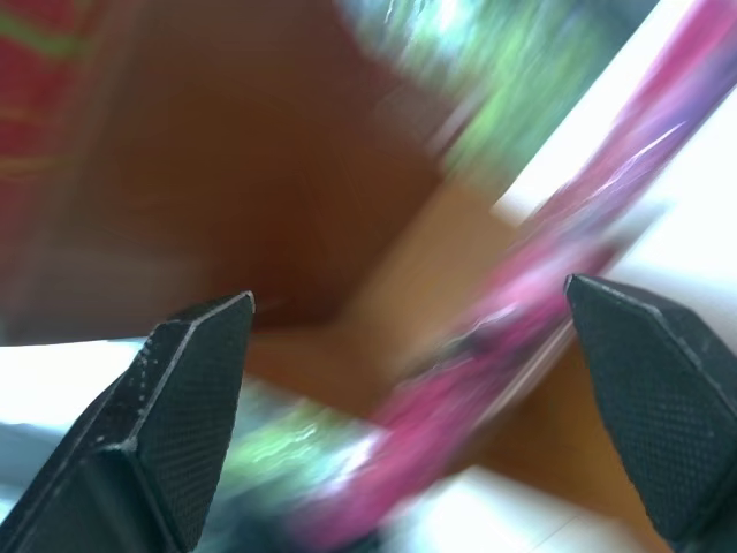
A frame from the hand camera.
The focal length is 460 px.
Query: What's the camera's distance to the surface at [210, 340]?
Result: 8.1 centimeters
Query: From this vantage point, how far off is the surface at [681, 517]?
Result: 7.0 centimeters
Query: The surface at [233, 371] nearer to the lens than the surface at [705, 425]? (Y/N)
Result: N
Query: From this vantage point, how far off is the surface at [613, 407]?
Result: 8.9 centimeters
